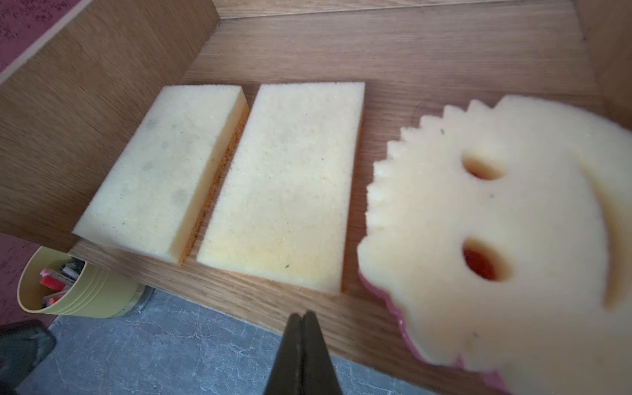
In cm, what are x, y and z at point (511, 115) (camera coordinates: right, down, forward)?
(7.9, -3.1, 10.7)

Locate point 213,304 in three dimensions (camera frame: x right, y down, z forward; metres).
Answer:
(-0.054, 0.052, 0.132)

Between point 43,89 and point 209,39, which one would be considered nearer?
point 43,89

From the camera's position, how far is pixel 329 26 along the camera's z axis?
0.221 metres

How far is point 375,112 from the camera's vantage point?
171 millimetres

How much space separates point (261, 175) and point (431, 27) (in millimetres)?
177

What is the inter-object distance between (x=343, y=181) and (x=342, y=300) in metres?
0.054

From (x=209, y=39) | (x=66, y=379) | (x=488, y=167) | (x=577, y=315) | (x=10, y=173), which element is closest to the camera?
(x=577, y=315)

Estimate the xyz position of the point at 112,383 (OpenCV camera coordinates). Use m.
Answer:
(-0.349, 0.298, 0.422)

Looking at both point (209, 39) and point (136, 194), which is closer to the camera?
point (136, 194)

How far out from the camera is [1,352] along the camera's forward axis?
91 millimetres

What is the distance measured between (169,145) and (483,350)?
17.9cm

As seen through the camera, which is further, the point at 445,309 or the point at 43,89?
the point at 43,89

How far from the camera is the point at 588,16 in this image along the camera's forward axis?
16.8cm

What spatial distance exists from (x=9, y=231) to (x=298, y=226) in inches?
6.48

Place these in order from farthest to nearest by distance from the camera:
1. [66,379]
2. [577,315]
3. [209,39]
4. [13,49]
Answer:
1. [66,379]
2. [13,49]
3. [209,39]
4. [577,315]

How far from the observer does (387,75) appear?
184 millimetres

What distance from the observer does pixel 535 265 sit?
0.271ft

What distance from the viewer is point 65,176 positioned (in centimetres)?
15.1

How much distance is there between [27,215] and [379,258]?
197 millimetres

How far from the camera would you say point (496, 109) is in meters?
0.110

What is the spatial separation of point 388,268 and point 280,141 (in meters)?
0.088

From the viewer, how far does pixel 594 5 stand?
16.5 centimetres
